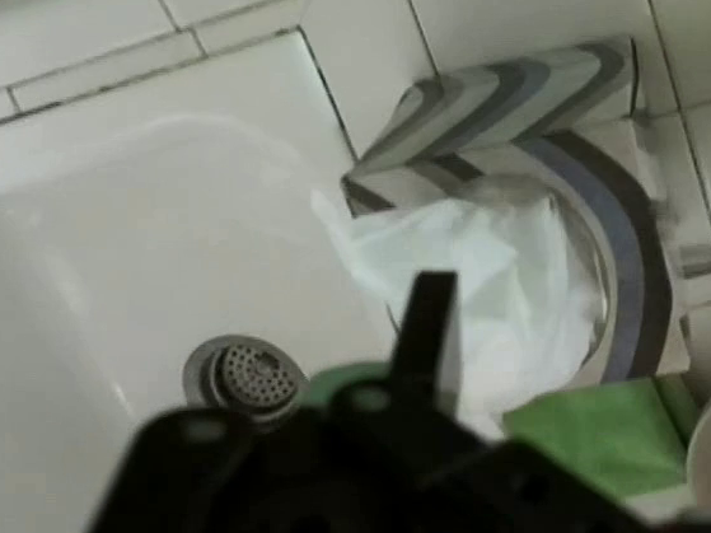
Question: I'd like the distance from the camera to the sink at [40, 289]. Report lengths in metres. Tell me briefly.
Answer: The sink at [40, 289] sits about 0.812 metres away.

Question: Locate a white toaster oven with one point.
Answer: I can't answer that: there isn't a white toaster oven in the photo.

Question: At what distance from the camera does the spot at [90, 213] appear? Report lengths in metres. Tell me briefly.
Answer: 0.775 metres from the camera.

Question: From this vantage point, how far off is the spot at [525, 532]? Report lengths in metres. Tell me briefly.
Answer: About 0.086 metres from the camera.

